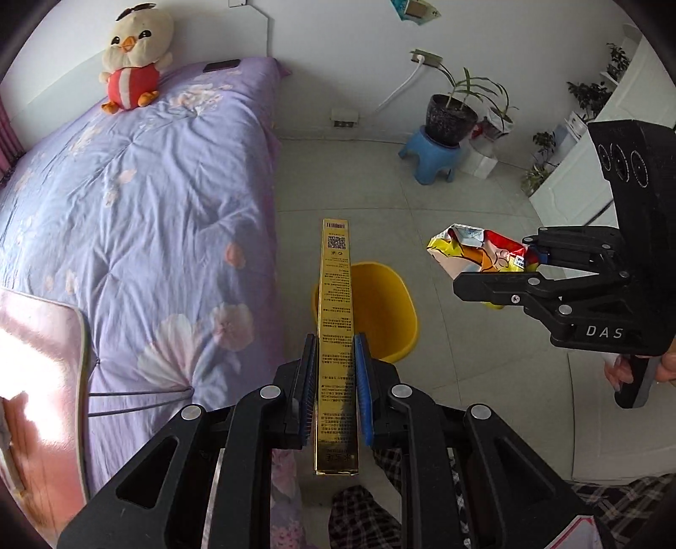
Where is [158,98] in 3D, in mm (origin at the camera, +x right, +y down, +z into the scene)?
(-697, -701, 645)

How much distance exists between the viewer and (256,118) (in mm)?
577

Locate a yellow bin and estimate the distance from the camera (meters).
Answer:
(380, 313), 0.694 meters

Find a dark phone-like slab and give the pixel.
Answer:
[220, 65]

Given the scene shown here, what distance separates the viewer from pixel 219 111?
1.911ft

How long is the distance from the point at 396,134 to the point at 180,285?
1.420 meters

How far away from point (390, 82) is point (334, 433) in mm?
1406

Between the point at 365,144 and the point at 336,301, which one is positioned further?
the point at 365,144

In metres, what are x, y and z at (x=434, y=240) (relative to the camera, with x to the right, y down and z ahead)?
(0.056, -0.021, 0.139)

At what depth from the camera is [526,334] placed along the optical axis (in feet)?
3.155

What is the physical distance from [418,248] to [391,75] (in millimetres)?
872

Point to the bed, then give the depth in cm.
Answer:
(139, 203), 44.9 cm

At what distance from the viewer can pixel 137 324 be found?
13.41 inches

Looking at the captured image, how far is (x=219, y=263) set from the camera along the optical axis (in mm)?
396

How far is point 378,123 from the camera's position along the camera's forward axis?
124.8 cm

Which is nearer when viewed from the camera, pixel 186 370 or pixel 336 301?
pixel 336 301

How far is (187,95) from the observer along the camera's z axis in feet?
2.116

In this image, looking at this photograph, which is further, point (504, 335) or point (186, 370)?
point (504, 335)

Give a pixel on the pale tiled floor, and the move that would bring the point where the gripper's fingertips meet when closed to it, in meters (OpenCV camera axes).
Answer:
(464,381), offset (0.482, 0.356, 0.712)

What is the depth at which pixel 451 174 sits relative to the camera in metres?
1.243

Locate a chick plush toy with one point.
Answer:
(134, 54)

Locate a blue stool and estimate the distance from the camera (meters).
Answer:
[435,157], 1.104 meters

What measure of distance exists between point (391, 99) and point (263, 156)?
958 millimetres
